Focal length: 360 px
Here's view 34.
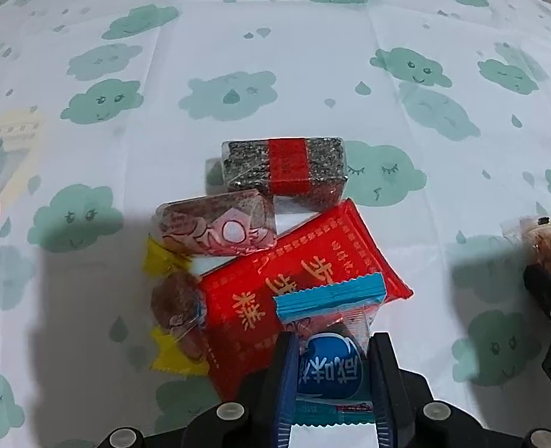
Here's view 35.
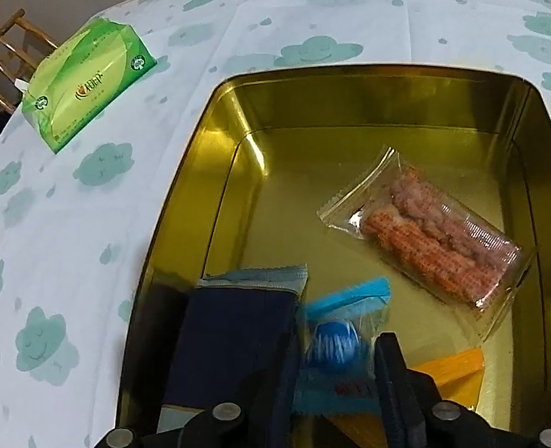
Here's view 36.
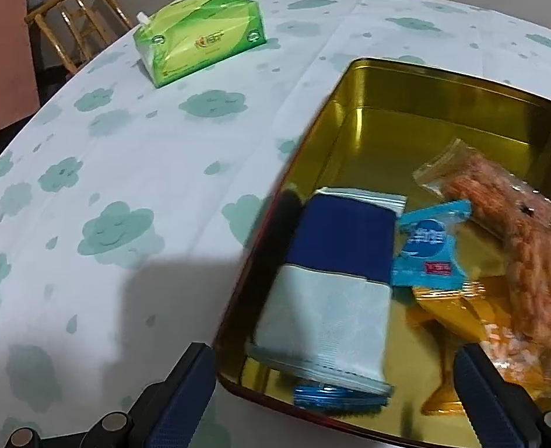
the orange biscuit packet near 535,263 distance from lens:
0.133 meters
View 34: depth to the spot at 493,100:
0.251 meters
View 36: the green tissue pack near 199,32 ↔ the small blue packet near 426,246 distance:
0.320 meters
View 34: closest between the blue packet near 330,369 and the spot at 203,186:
the blue packet near 330,369
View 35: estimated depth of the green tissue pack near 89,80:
0.289 meters
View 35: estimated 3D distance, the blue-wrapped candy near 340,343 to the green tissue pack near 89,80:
0.317 meters
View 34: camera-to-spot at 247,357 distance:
0.155 meters
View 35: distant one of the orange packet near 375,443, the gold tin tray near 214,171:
the gold tin tray
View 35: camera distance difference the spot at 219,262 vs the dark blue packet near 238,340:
0.047 meters
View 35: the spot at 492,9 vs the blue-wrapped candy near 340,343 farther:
the spot at 492,9
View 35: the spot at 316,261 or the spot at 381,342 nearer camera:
the spot at 381,342
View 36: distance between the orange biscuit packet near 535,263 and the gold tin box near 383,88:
0.175 meters
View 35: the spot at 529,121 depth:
0.147 meters
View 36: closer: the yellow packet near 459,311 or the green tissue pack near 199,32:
the yellow packet
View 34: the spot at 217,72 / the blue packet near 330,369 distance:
0.216 meters
